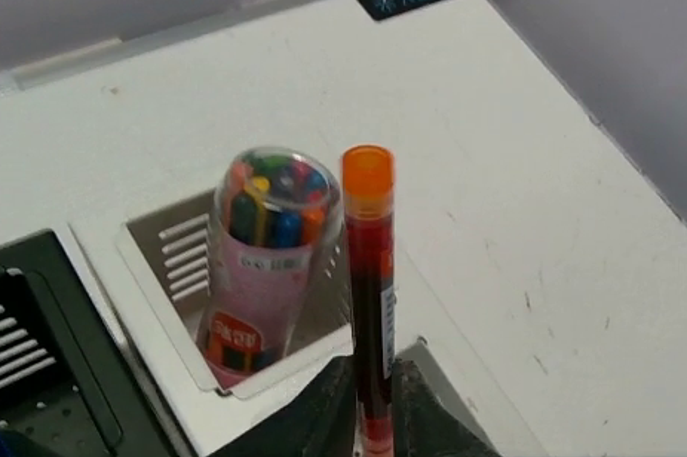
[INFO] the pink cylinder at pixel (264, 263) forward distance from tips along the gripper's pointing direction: 6.6 cm
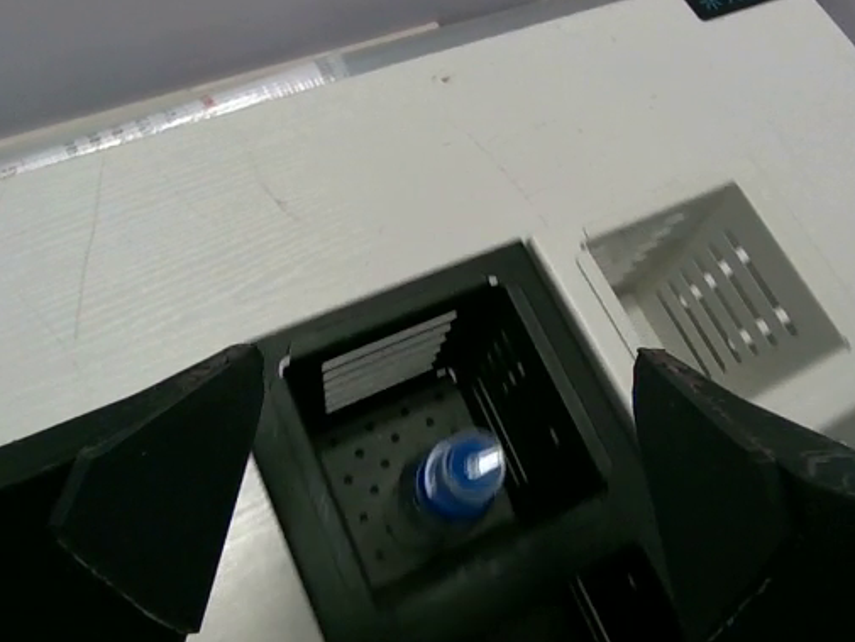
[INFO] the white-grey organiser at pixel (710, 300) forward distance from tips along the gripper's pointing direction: 10.3 cm
